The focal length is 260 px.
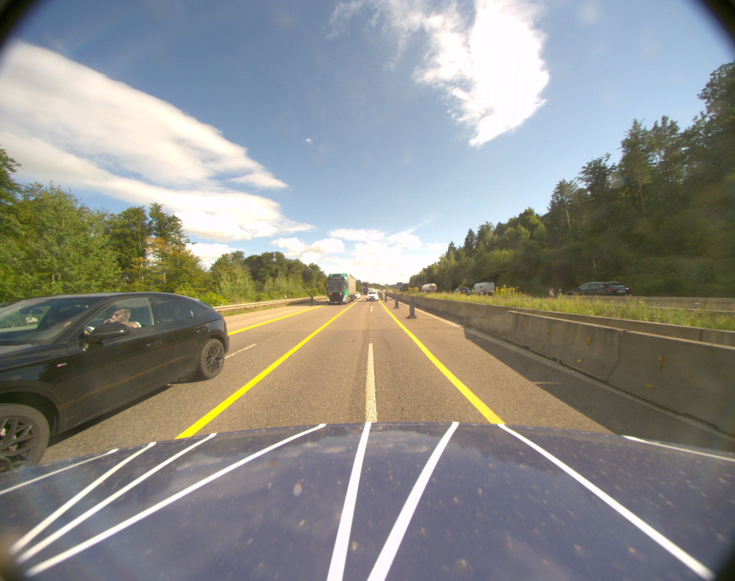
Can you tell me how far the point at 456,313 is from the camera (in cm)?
1459

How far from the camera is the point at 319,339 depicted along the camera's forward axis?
9172 millimetres

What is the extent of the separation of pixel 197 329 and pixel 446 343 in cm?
630

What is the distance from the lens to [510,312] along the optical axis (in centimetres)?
910

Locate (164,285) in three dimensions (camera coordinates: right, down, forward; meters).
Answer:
(-44.16, -1.66, 55.76)

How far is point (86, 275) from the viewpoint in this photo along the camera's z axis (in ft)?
62.7

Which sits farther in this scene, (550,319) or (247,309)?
(247,309)

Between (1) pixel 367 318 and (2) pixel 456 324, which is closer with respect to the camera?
(2) pixel 456 324

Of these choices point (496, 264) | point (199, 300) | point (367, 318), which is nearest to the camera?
point (367, 318)

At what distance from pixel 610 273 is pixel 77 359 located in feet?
138

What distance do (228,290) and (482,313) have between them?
51.9m

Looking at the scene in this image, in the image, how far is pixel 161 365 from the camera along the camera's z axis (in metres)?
3.61

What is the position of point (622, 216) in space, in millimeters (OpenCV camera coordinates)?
(58275, -17624, 59282)

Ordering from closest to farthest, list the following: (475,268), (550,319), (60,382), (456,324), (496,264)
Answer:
(60,382), (550,319), (456,324), (496,264), (475,268)

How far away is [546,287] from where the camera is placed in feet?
131

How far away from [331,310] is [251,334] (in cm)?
1189

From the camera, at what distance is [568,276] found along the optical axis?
34648 millimetres

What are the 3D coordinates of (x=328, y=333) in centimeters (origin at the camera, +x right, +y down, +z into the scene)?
(-161, 162, 1040)

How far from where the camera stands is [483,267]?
197ft

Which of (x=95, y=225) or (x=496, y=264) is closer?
(x=95, y=225)

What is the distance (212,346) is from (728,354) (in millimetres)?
8191

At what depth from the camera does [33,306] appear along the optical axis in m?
17.6

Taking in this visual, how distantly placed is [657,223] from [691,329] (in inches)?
2349
